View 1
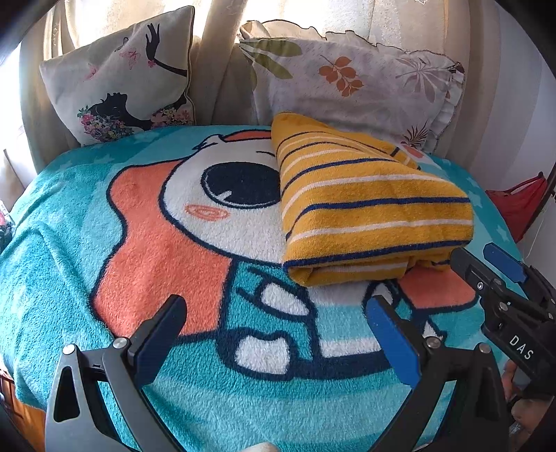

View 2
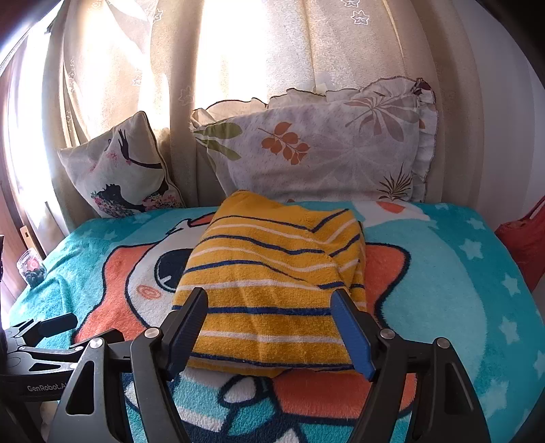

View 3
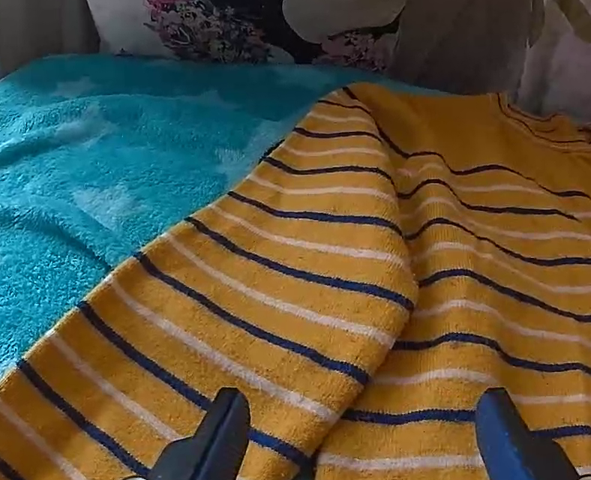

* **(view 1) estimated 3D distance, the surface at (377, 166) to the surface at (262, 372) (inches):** 7.5
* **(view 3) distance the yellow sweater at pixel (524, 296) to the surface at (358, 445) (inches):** 5.0
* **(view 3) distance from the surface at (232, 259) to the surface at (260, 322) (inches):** 1.8
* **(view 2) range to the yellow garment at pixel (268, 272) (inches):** 6.5
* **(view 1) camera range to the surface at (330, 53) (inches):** 10.3
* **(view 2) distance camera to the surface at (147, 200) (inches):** 17.8
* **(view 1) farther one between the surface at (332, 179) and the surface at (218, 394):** surface at (332, 179)
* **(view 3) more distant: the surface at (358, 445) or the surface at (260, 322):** surface at (260, 322)
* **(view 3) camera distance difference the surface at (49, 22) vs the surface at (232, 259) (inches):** 10.1
